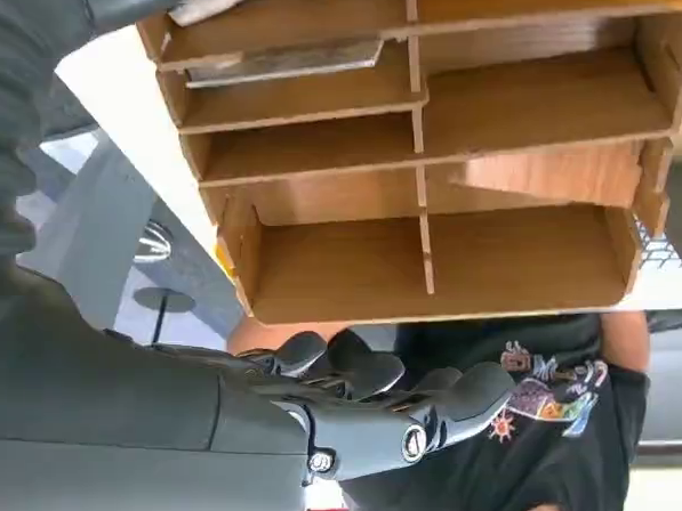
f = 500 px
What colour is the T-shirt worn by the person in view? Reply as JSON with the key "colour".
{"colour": "black"}
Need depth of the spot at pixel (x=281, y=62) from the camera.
18.7 cm
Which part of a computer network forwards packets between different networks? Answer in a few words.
A router
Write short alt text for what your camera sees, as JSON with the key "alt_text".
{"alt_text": "A dark robotic hand in front of a brown shelf organiser with several compartments, with a person standing nearby"}
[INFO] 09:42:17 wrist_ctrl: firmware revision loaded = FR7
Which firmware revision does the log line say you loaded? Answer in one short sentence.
The log line says firmware revision FR7 was loaded.
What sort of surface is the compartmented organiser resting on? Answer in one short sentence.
It is resting on a white surface.
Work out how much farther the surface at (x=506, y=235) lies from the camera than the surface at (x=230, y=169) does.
3.9 cm
